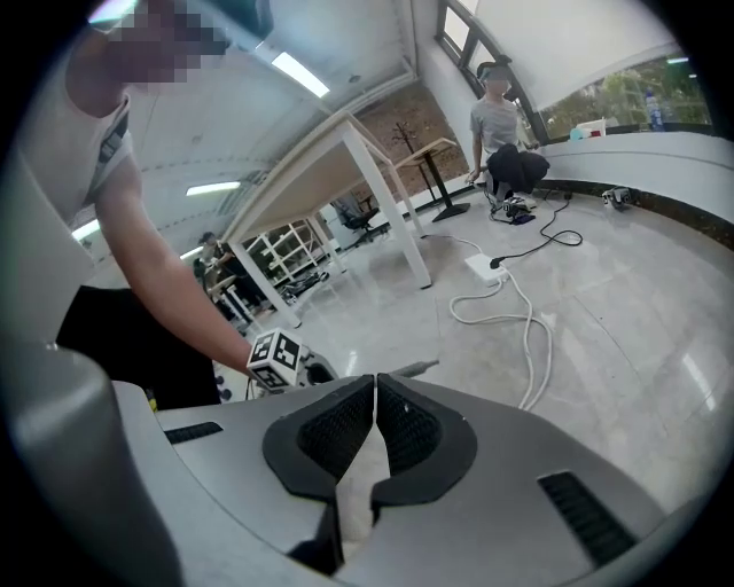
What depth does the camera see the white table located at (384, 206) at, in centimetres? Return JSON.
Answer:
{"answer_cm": 57.8}
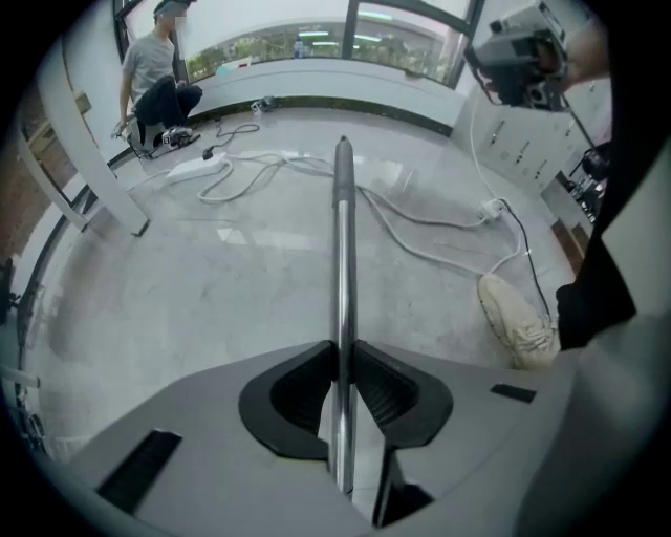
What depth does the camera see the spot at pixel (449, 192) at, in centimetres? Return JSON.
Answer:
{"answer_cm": 42.5}
